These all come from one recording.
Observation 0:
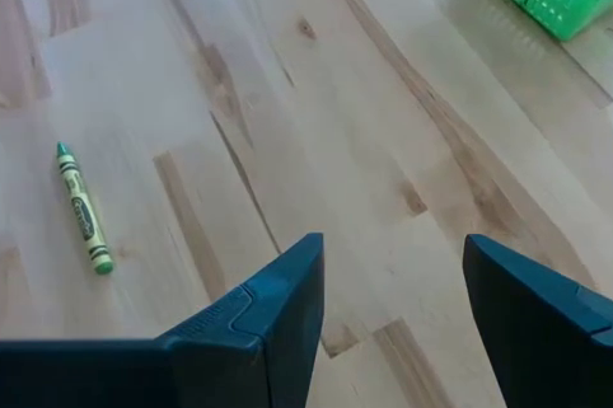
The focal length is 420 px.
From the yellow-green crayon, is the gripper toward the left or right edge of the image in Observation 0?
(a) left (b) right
b
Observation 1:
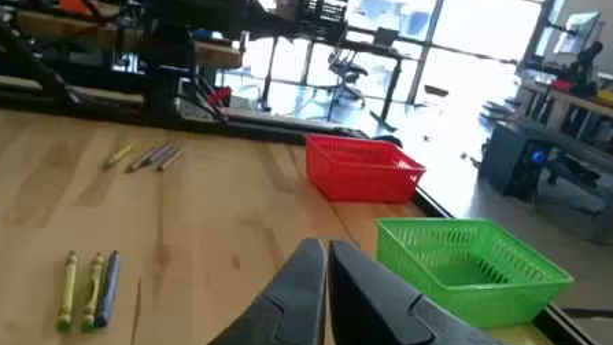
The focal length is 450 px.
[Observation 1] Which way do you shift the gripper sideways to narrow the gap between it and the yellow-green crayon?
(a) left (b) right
a
